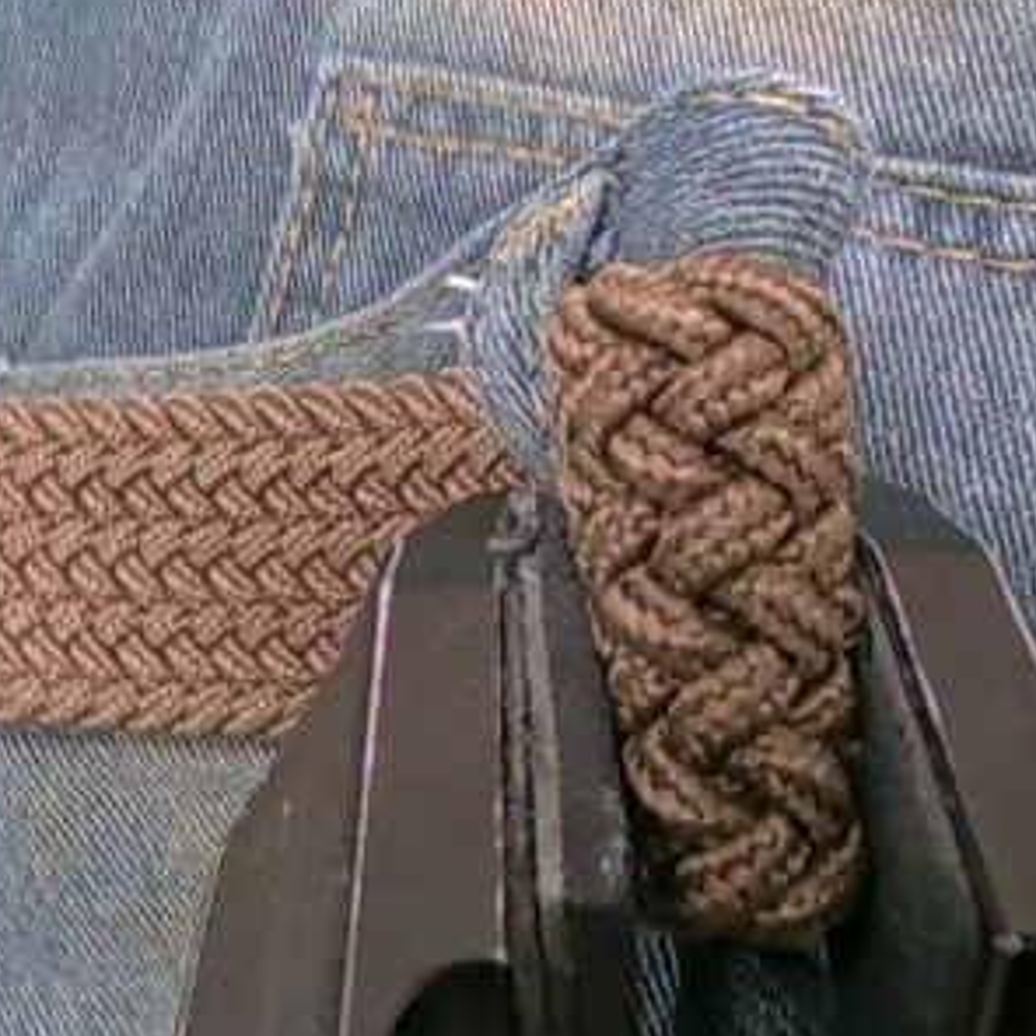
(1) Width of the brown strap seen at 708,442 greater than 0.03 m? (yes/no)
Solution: No
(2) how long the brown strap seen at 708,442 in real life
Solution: 0.036 m
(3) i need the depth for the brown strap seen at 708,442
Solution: 0.075 m
